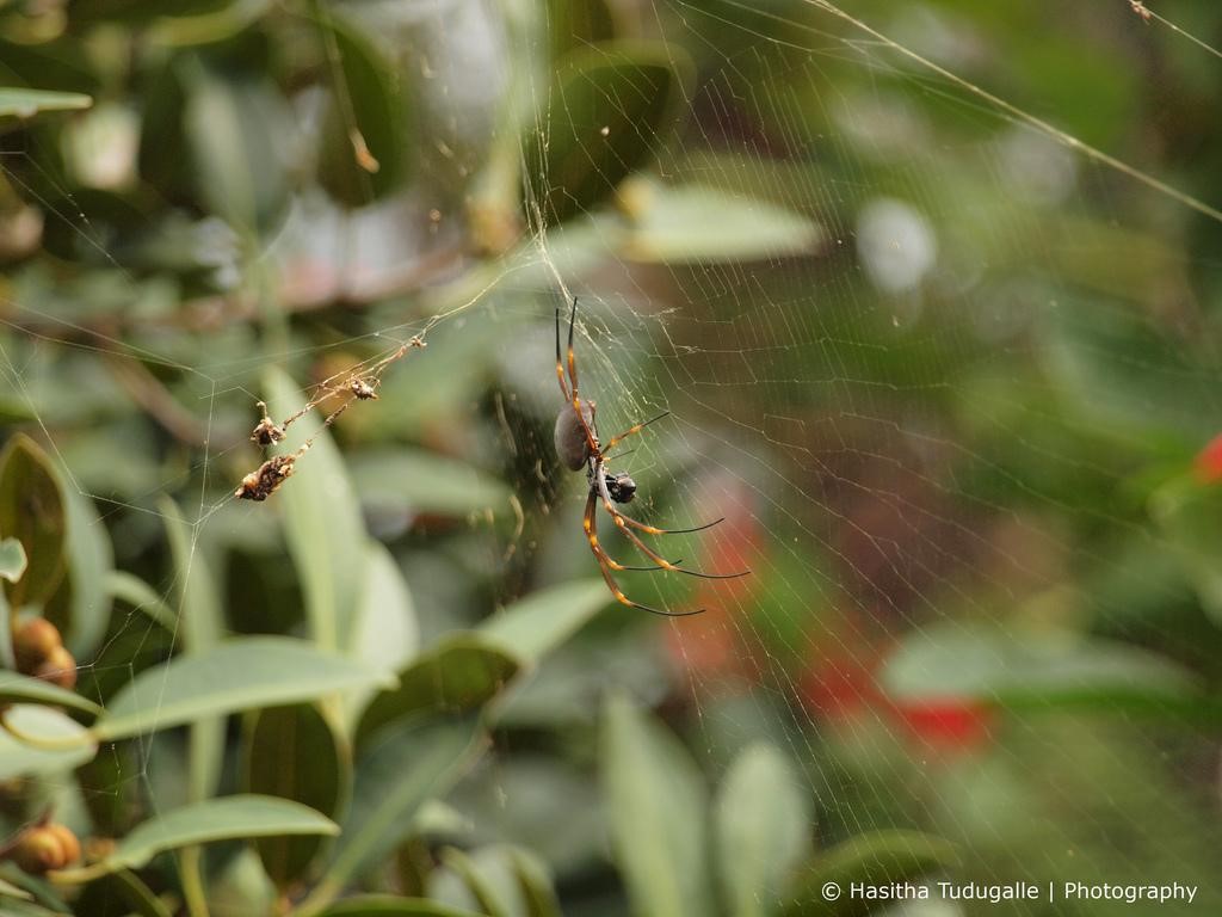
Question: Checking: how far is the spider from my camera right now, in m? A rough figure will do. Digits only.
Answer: 0.47

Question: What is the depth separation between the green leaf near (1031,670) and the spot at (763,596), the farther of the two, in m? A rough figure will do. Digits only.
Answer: 0.10

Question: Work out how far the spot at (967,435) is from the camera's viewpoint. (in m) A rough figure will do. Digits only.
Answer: 0.73

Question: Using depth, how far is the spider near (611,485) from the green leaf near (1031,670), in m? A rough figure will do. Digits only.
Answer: 0.16

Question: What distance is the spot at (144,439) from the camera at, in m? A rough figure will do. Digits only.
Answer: 0.49

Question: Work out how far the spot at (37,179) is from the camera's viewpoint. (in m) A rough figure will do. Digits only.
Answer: 0.44

